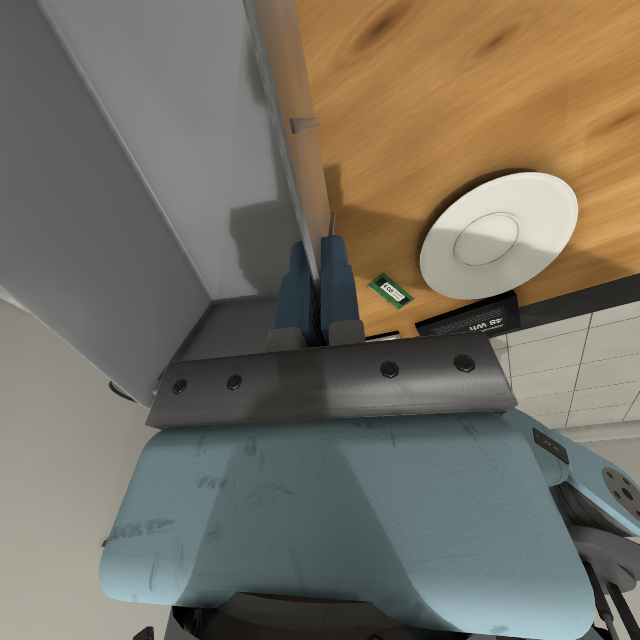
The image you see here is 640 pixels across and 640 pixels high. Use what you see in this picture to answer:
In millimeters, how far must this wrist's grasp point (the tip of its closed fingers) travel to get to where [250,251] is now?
120

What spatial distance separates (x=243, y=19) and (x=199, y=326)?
0.708 feet

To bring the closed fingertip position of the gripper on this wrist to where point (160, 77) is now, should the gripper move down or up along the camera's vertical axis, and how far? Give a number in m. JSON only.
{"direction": "up", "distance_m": 0.124}

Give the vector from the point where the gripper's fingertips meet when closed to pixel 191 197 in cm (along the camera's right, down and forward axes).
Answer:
(-10.6, -7.1, 6.8)

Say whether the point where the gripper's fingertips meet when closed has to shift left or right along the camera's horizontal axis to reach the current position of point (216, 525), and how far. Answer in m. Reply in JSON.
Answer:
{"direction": "left", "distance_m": 0.024}

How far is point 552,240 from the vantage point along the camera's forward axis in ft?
0.860

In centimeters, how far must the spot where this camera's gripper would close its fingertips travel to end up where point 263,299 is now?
14.0

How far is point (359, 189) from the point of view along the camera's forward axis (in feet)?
0.833

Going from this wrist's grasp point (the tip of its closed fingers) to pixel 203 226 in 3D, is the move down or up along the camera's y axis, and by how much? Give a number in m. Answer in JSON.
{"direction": "up", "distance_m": 0.054}

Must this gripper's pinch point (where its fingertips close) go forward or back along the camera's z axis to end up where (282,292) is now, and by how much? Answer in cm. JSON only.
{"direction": "back", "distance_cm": 3.3}

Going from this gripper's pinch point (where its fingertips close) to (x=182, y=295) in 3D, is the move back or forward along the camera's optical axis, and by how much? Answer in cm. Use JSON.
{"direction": "forward", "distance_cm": 9.3}

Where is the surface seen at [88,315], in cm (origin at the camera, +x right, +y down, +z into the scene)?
(-13.9, -0.3, 14.6)

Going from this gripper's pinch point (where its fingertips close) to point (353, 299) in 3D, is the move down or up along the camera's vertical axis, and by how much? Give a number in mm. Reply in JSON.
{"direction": "down", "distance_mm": 21}

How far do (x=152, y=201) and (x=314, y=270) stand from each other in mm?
187

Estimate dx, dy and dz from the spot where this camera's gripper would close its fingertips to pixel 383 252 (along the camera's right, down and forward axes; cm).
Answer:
(7.7, -5.7, 17.5)

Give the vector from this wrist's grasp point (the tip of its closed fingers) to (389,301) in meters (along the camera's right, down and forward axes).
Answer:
(0.100, 0.001, 0.228)

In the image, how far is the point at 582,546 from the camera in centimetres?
52.3

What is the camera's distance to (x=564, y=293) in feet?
1.079

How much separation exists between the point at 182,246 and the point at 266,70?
0.655 feet

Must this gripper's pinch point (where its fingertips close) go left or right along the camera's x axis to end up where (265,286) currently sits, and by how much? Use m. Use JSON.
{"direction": "left", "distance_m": 0.057}
